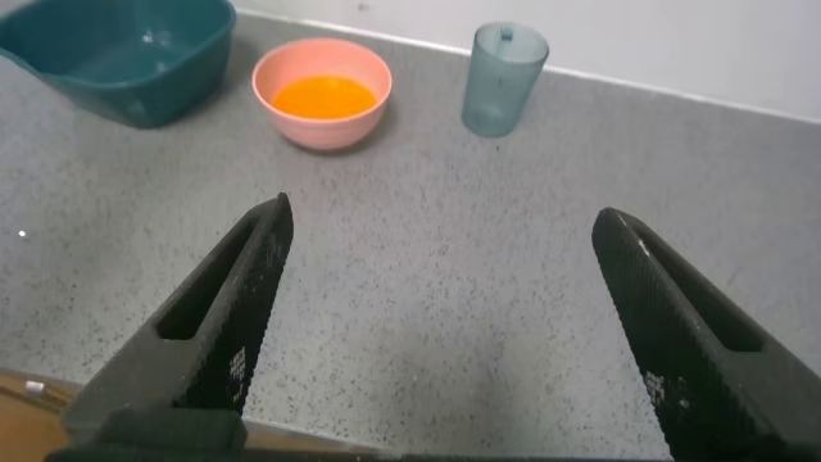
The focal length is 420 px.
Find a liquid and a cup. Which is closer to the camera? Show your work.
Liquid: at (321, 95), depth ~ 50.5 cm
Cup: at (502, 80), depth ~ 45.3 cm
Comparison: 45.3 < 50.5
Closer to the camera: cup
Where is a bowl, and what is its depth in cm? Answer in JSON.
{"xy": [285, 118], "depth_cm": 41.4}
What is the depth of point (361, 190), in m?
0.457
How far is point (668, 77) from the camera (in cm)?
60.8
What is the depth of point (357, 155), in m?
0.487
